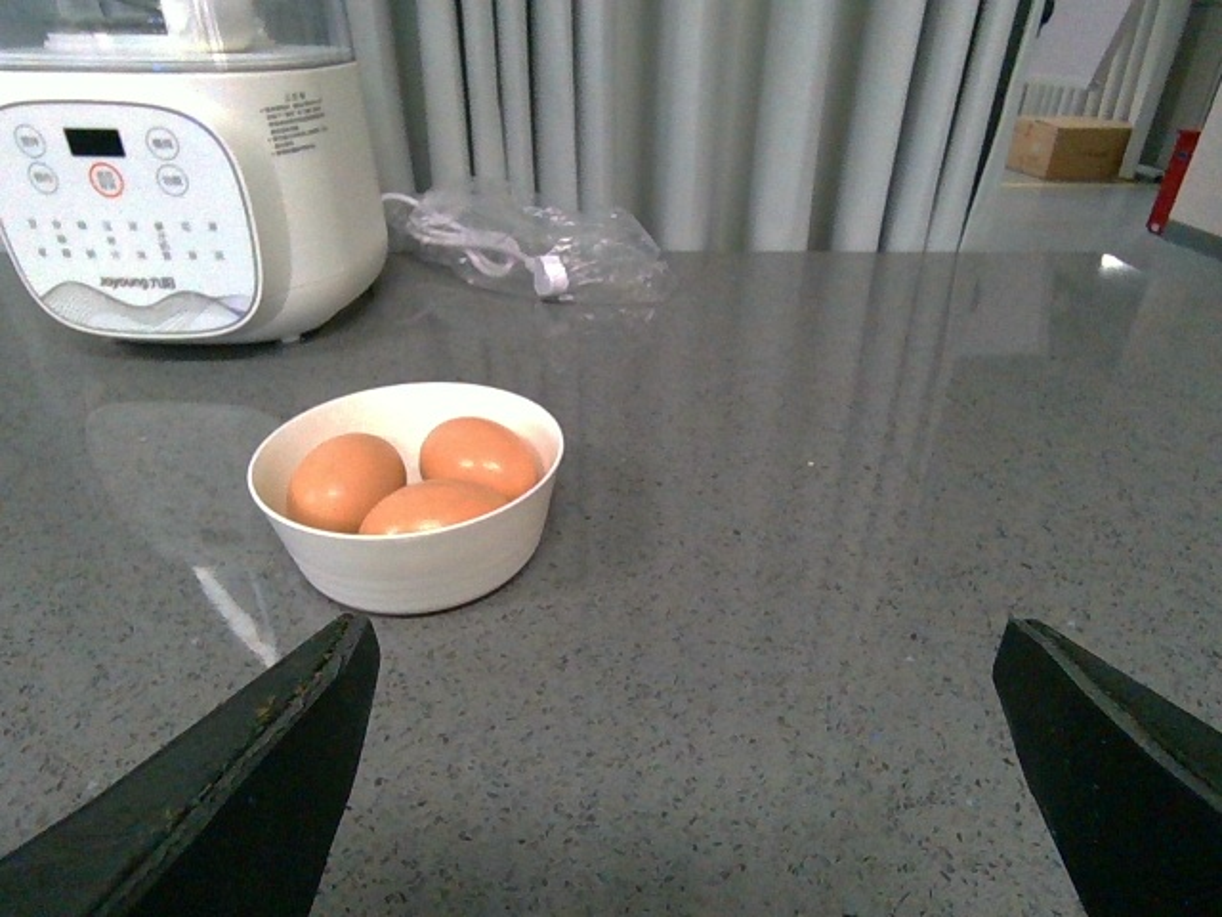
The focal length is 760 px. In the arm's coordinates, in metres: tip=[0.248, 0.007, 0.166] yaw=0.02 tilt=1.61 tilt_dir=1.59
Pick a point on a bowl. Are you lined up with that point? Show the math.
Bowl: at (411, 554)
Spot straight below the gripper: below the picture
Error right in the picture ≈ -0.075 m
Error up in the picture ≈ 0.127 m
Picture right, in the arm's axes = (cos(yaw), sin(yaw)) = (cos(0.02), sin(0.02)) = (1.000, 0.020)
Picture up, in the arm's axes = (-sin(yaw), cos(yaw)) = (-0.020, 1.000)
Move = error right × picture right + error up × picture up = -0.075 × (1.000, 0.020) + 0.127 × (-0.020, 1.000) = (-0.078, 0.126) m
New position = tip + move = (0.248, 0.007) + (-0.078, 0.126) = (0.170, 0.133) m
Length of the move = √((-0.078)² + 0.126²) = 0.148 m
Lined up (within 0.02 m)? 0.148 ≥ 0.02, so no
